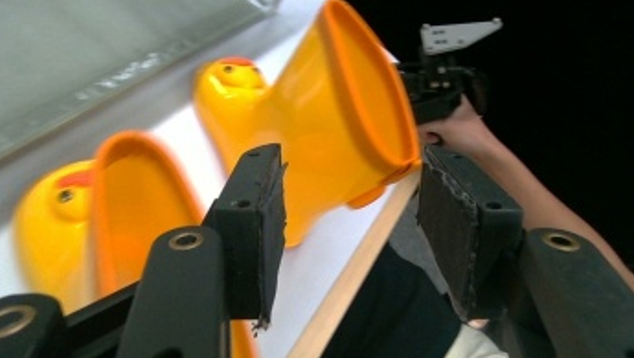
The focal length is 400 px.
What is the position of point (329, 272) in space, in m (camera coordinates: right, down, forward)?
(0.013, 0.094, 0.399)

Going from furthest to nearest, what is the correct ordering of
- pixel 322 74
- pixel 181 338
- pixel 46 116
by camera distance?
pixel 46 116
pixel 322 74
pixel 181 338

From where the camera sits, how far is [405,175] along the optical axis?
0.254 metres

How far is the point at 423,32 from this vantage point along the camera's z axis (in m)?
0.435

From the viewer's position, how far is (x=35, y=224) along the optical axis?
0.272 metres

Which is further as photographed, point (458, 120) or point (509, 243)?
point (458, 120)

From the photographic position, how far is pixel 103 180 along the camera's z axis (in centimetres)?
17.3

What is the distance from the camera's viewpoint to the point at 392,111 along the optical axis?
0.280 m

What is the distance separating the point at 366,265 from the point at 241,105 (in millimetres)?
216

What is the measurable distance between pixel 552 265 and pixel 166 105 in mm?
391

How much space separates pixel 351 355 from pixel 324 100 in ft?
1.012

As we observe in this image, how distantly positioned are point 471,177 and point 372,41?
0.725 feet

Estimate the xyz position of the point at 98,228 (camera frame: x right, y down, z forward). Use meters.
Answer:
(-0.077, 0.018, 0.142)

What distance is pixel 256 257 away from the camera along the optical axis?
0.081m

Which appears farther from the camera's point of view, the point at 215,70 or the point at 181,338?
the point at 215,70

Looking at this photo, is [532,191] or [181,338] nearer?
[181,338]

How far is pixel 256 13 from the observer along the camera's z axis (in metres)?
0.514

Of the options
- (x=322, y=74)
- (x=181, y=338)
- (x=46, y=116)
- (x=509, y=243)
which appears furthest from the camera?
(x=46, y=116)

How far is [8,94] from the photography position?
1.082 feet

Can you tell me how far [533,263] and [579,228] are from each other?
524mm

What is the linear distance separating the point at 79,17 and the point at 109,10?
31 millimetres

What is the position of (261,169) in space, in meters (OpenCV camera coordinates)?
(-0.013, -0.002, 0.096)

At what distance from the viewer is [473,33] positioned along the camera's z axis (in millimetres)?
426
